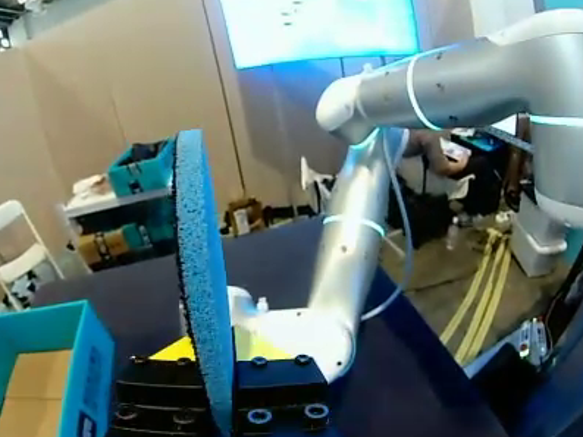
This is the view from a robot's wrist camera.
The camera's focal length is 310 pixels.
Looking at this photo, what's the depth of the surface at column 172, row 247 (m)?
Approximately 1.694 metres
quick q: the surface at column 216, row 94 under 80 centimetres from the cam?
No
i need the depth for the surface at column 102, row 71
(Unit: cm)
Approximately 169.5 centimetres
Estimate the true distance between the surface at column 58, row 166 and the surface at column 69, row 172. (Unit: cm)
Approximately 12.5 centimetres
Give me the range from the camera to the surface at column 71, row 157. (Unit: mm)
Approximately 1967 millimetres
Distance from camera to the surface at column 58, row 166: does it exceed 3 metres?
No
